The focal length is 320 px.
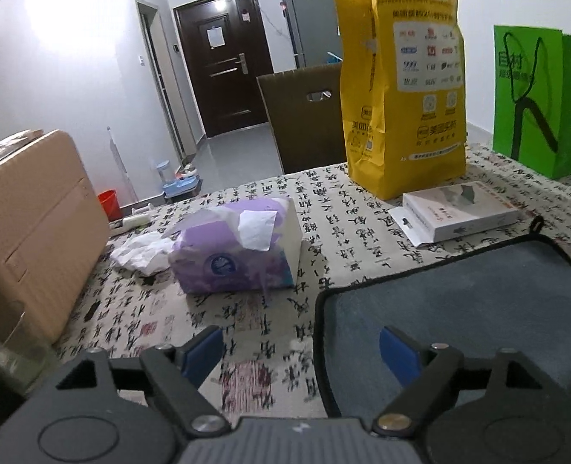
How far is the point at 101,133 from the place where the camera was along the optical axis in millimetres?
2300

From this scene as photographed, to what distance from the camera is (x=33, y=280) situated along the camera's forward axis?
0.952 feet

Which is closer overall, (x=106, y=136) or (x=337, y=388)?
(x=337, y=388)

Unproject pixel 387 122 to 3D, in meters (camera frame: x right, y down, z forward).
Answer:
(0.133, -0.146, 0.387)

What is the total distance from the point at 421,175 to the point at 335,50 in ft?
8.724

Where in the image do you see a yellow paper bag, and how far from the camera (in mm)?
[407, 92], 355 mm

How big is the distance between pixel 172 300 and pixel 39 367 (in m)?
0.183

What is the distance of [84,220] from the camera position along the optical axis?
446mm

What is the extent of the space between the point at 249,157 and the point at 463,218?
3060 millimetres

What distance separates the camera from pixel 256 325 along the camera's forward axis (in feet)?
0.982

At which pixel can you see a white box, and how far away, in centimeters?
[462, 216], 33.7 centimeters

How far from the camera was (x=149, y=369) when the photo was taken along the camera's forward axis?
80mm

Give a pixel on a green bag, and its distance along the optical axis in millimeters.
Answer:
(537, 96), 386 millimeters

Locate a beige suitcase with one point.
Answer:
[19, 233]

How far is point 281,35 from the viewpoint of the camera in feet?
12.277

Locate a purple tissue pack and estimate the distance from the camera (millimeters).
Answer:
[240,246], 305 millimeters

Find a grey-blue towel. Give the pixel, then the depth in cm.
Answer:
(475, 301), 24.2 cm

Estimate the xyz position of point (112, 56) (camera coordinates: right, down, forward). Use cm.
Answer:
(-140.3, -142.9, 201.2)

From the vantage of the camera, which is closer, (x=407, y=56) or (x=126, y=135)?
(x=407, y=56)

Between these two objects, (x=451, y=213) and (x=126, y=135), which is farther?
(x=126, y=135)

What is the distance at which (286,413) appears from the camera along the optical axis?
0.701ft

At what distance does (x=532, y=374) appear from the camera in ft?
0.212

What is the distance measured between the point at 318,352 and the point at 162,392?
186mm
